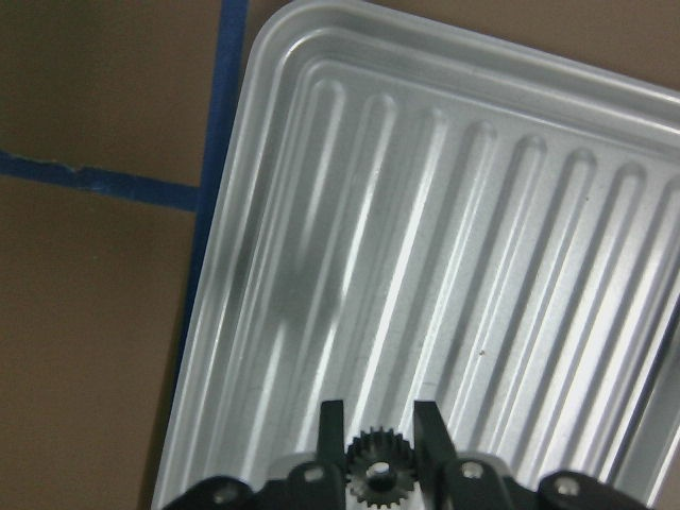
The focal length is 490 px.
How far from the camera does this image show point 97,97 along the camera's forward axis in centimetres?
19.1

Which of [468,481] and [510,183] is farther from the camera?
[510,183]

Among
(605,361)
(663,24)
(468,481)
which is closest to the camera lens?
(468,481)

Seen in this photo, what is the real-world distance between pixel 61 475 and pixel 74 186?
0.128 meters

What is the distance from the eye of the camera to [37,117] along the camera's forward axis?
0.192 metres

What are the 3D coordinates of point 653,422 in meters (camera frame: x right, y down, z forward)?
(0.134, 0.072, 0.212)

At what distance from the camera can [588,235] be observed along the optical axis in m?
0.197

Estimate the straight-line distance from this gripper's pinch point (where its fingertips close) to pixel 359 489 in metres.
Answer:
0.053

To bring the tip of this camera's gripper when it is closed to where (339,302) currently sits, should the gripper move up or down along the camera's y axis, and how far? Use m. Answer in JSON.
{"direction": "up", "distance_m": 0.038}

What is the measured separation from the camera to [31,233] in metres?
0.200

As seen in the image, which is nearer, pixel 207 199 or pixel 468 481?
pixel 468 481

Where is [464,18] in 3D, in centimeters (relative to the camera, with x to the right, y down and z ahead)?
(4.6, -8.9, 18.6)

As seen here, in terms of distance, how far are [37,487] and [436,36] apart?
25.4cm

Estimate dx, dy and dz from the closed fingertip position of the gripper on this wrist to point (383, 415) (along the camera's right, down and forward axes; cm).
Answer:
(0.6, 1.1, 5.0)

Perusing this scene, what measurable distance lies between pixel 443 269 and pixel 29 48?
0.182 m

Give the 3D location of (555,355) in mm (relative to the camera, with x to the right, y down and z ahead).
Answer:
(88, 42, 205)

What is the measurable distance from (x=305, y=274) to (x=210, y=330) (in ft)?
0.151

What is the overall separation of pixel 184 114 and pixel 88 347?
0.346 ft

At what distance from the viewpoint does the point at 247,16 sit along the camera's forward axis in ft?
0.610

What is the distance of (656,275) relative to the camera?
0.199 meters

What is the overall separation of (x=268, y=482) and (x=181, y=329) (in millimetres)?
112

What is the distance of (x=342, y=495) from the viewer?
0.108 meters

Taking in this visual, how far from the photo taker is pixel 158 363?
0.209m

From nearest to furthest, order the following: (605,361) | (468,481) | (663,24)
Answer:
1. (468,481)
2. (663,24)
3. (605,361)

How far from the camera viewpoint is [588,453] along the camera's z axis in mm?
213

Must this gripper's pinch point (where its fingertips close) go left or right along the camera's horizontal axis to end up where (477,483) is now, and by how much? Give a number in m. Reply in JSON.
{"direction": "right", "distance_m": 0.017}
